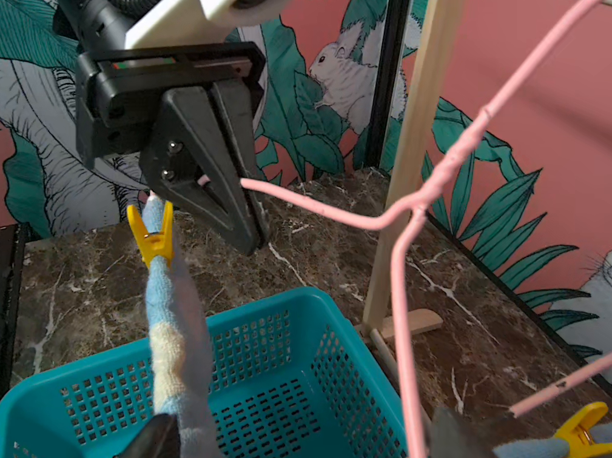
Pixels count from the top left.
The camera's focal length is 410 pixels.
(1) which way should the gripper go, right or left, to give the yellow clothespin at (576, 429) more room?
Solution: left
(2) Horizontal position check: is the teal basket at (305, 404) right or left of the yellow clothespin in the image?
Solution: left
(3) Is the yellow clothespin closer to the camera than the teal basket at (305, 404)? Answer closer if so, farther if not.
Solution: closer
